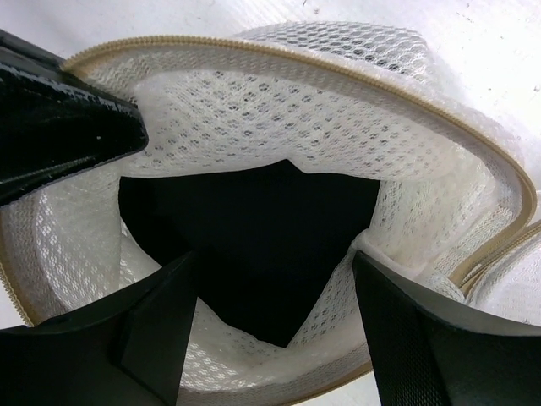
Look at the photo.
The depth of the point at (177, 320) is 115 millimetres.
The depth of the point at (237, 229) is 158 millimetres.
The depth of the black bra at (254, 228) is 157 millimetres.
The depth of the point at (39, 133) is 74 millimetres.
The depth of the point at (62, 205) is 98 millimetres.
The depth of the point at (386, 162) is 116 millimetres.
